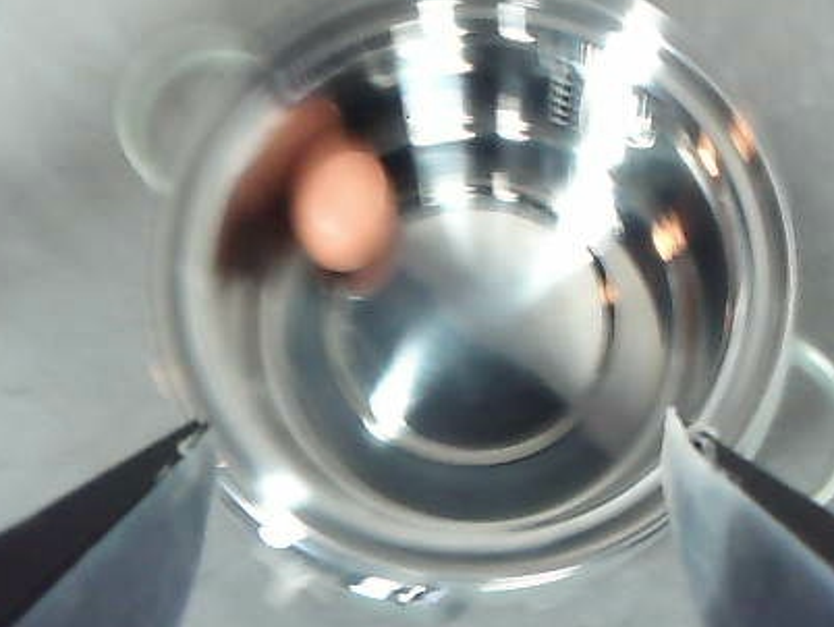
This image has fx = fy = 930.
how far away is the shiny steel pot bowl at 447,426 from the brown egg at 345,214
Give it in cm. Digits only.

10.9

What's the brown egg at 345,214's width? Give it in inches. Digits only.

1.7

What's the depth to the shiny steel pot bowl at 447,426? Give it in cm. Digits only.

42.5

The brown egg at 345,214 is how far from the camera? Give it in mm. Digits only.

391

